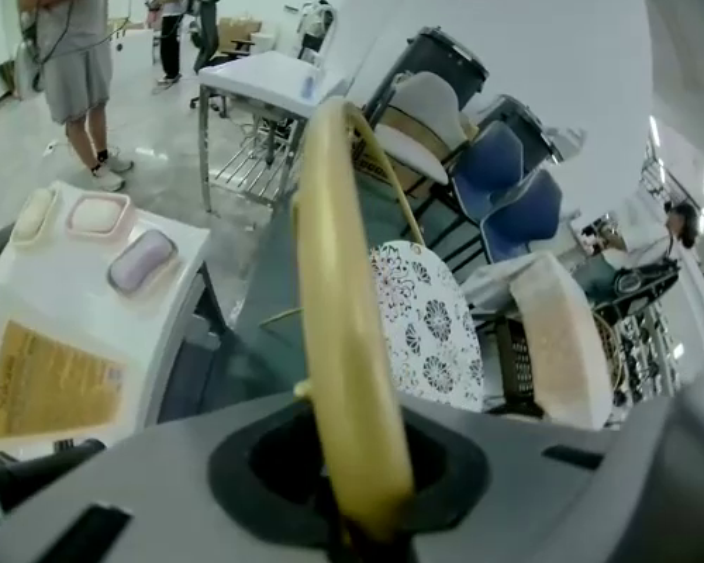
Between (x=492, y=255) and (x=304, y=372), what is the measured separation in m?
0.93

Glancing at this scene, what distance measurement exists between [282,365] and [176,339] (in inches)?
18.71

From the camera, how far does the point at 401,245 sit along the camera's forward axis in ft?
1.34

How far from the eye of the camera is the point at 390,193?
4.741 feet

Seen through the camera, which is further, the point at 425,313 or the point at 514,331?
the point at 514,331

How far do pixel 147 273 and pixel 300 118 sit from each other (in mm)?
717

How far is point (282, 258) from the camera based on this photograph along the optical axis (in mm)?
861

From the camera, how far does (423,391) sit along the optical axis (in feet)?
1.12

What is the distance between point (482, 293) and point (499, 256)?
233 mm

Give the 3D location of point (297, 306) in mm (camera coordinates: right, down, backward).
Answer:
(-209, 95, -797)

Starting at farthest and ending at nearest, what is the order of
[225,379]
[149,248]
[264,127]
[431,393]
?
1. [264,127]
2. [225,379]
3. [431,393]
4. [149,248]

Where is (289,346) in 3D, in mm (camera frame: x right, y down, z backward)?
(-222, 234, -716)

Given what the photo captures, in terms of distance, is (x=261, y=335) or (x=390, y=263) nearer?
(x=390, y=263)

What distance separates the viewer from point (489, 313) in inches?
34.07

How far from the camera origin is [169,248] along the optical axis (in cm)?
22.8

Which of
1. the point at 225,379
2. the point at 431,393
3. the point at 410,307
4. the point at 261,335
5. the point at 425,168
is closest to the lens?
the point at 431,393

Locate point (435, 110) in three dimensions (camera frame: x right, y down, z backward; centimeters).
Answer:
(45.1, -91.3, -91.6)

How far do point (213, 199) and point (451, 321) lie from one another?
1.36 metres

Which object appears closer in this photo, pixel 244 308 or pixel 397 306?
pixel 397 306

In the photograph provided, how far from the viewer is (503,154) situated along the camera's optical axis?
93.4 cm

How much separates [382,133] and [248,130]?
135.9cm

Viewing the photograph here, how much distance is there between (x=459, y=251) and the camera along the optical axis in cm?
107.2

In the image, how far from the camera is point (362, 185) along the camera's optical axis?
135.0 centimetres
